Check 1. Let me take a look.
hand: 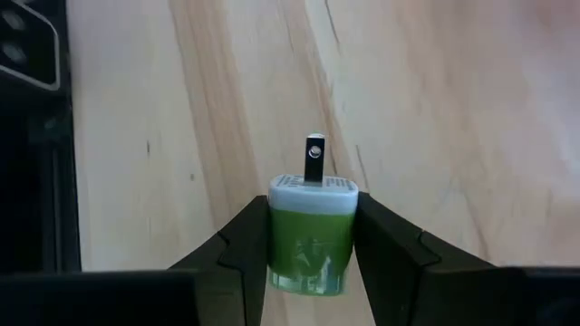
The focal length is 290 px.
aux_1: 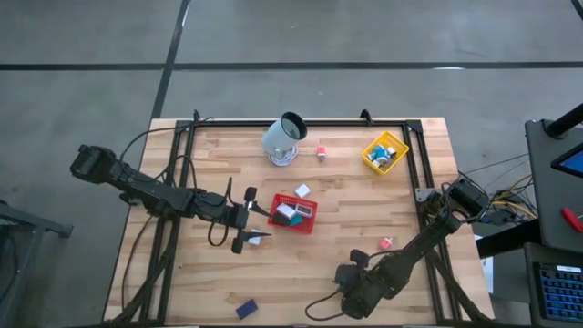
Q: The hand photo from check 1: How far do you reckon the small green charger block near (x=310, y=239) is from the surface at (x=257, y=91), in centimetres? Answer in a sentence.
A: A string stretched from the small green charger block near (x=310, y=239) to the surface at (x=257, y=91) would measure 8.9 cm.
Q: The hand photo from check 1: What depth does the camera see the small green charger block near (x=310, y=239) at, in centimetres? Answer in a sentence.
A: The small green charger block near (x=310, y=239) appears at a camera distance of 9.3 cm.
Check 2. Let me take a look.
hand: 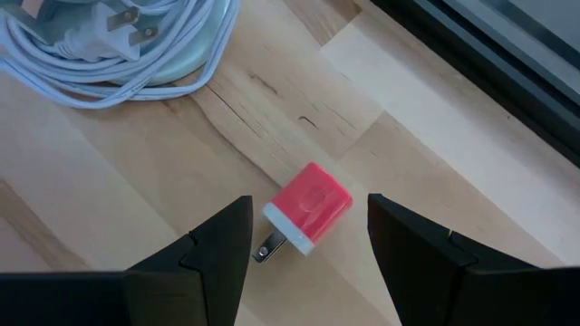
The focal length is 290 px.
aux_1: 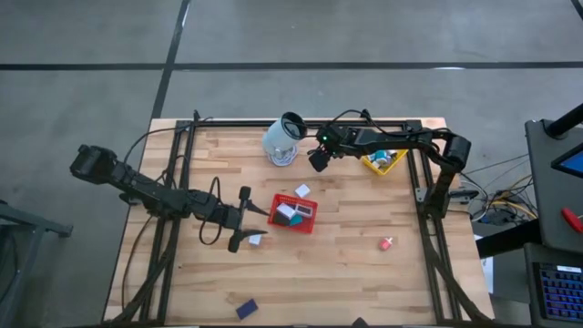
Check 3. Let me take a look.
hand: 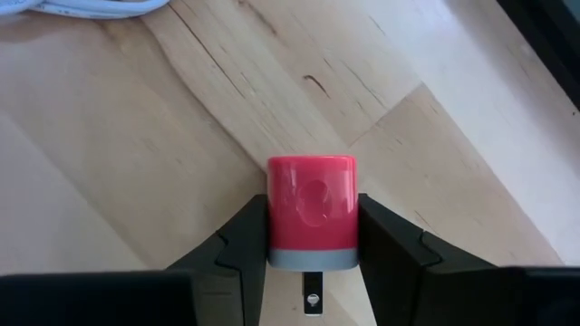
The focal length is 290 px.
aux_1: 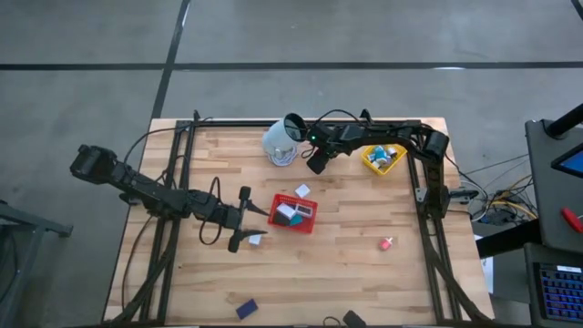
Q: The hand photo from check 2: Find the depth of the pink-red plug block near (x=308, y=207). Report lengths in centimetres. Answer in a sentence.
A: The pink-red plug block near (x=308, y=207) is at a depth of 13.0 cm.
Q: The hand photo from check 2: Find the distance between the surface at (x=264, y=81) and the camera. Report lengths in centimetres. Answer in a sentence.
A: The image puts the surface at (x=264, y=81) at a depth of 17.2 cm.
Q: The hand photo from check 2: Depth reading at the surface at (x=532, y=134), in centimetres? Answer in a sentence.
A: The distance from the camera to the surface at (x=532, y=134) comes out to 17.0 cm.
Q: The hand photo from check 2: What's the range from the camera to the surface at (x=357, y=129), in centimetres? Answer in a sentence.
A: The image puts the surface at (x=357, y=129) at a depth of 16.7 cm.
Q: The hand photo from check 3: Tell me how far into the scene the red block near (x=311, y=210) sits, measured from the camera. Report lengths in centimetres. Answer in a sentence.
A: Relative to the camera, the red block near (x=311, y=210) sits at a depth of 9.0 cm.
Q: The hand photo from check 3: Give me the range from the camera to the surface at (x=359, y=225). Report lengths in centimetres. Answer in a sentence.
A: Relative to the camera, the surface at (x=359, y=225) sits at a depth of 9.1 cm.
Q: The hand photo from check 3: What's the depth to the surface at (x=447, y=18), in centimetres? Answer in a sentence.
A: The distance from the camera to the surface at (x=447, y=18) is 12.2 cm.
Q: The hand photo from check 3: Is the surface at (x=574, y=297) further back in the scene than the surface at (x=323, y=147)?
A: no
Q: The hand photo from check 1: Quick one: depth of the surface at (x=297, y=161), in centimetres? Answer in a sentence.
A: The surface at (x=297, y=161) has a depth from the camera of 14.4 cm.
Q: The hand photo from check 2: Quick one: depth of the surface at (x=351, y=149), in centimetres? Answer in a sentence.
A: The image puts the surface at (x=351, y=149) at a depth of 16.5 cm.
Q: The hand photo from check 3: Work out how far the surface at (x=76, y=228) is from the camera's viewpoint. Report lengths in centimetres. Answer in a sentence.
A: The estimated depth of the surface at (x=76, y=228) from the camera is 10.3 cm.
